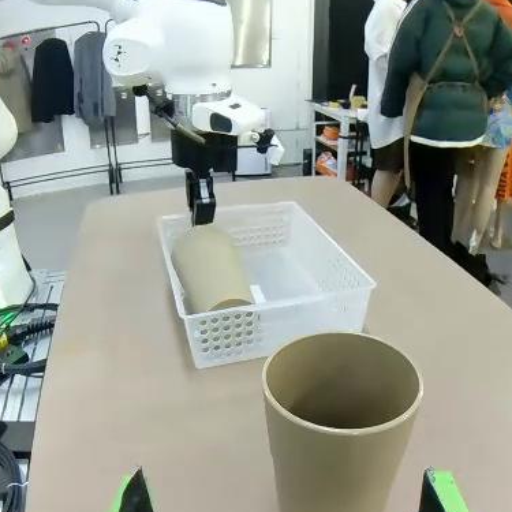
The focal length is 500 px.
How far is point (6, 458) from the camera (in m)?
0.554
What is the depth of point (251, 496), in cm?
38.3
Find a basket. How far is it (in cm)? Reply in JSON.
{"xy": [286, 279], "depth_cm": 69.3}
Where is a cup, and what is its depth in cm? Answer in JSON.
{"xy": [343, 393], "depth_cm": 31.2}
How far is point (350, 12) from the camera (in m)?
3.651
